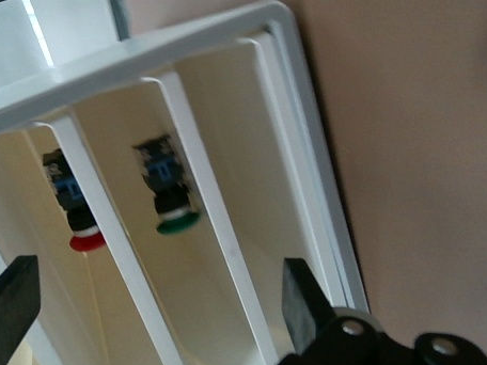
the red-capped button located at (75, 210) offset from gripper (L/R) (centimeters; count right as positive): -7
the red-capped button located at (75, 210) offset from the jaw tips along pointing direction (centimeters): 15
